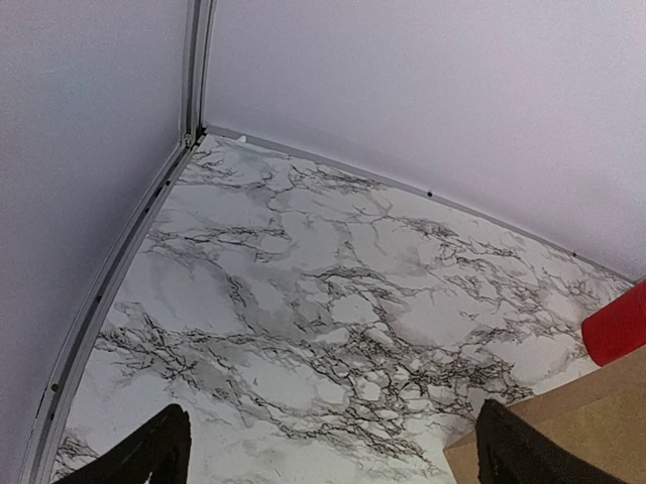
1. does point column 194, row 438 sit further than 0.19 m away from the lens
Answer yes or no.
Yes
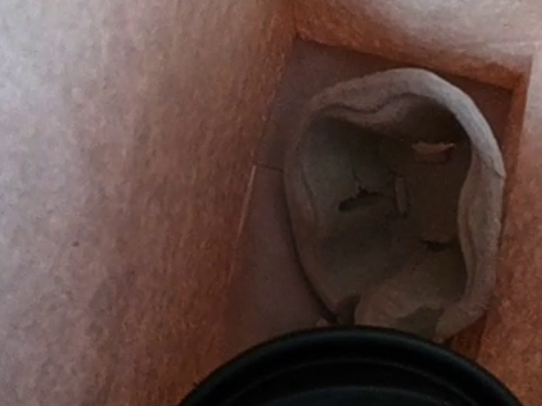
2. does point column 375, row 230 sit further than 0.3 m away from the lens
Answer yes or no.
No
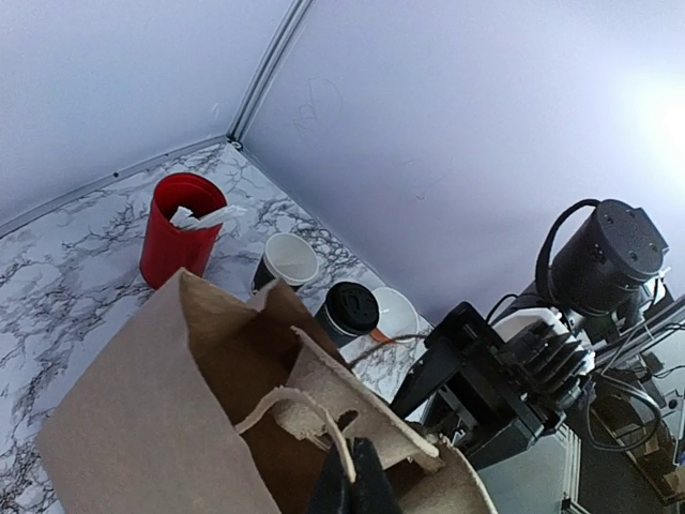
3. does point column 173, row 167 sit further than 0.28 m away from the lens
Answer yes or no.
Yes
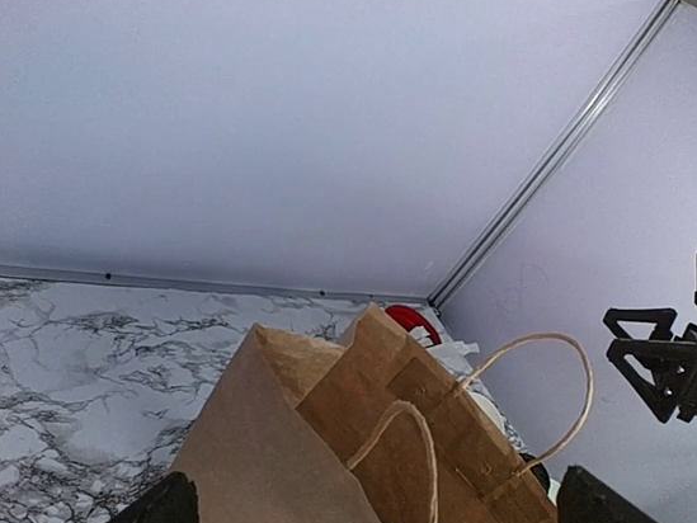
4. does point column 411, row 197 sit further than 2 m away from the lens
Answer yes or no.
No
